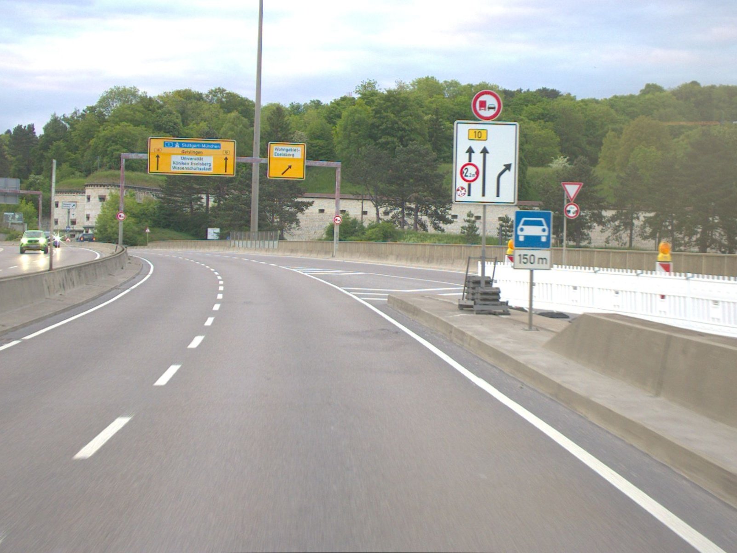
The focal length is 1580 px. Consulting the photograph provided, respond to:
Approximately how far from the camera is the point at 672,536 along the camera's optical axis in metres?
8.51

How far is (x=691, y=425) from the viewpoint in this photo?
1216 centimetres

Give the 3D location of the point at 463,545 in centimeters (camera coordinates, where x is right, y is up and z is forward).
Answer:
(49, -139, 819)

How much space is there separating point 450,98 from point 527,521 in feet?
72.1

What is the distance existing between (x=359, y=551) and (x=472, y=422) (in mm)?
6070

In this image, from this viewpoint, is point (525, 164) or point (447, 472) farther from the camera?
point (525, 164)

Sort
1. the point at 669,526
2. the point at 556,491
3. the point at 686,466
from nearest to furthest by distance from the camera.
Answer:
the point at 669,526 < the point at 556,491 < the point at 686,466

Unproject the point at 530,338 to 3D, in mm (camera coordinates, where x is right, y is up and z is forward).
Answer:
(2323, -886, 22593)

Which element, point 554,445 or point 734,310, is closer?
point 554,445

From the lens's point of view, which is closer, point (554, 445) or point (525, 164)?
point (554, 445)

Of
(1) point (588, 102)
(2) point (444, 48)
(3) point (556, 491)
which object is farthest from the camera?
(1) point (588, 102)

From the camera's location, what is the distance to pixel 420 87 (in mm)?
30578

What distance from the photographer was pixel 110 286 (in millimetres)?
44947

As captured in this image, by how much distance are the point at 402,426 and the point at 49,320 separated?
17.6m

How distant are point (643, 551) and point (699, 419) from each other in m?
4.48

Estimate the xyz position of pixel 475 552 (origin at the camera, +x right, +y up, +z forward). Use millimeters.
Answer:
(543, -1393, 8042)

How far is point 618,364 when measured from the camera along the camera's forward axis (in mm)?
16790

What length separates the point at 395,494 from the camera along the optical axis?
9972 millimetres

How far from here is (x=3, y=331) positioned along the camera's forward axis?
2552cm

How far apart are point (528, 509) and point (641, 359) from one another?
6868 mm

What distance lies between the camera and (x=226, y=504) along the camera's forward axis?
9.53 metres

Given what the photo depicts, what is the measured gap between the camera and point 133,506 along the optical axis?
31.2 ft

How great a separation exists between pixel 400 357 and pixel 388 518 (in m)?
13.2
